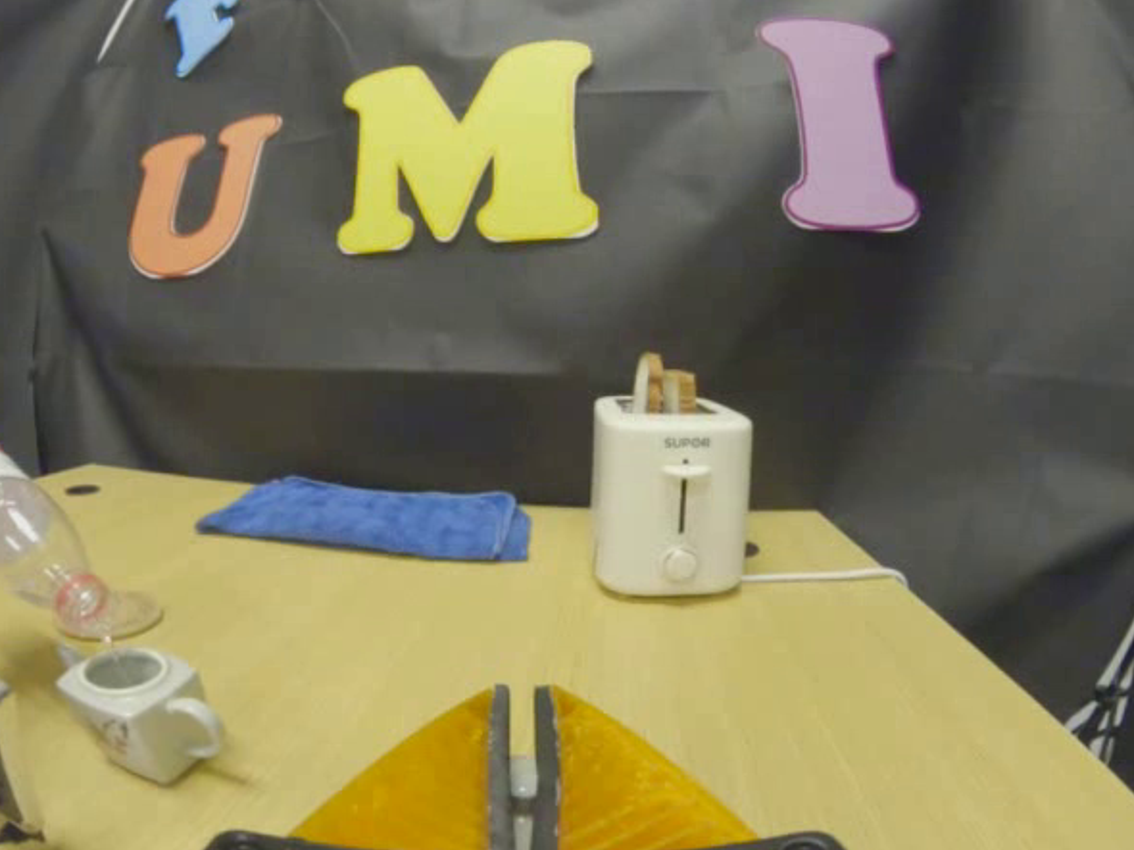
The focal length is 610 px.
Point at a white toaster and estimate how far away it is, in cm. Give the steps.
Location: (667, 499)
Edges: (591, 495), (748, 499)
Span in pixels = sqrt((748 - 591)^2 + (499 - 495)^2) = 157 px
Real span: about 12.8 cm
Distance from the camera = focal length * real span / span in pixels = 610 * 12.8 / 157 = 49.7 cm
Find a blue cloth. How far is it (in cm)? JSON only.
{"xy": [402, 524], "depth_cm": 63.2}
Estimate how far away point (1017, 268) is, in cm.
49.2
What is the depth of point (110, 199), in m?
0.873
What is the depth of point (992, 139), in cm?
46.7
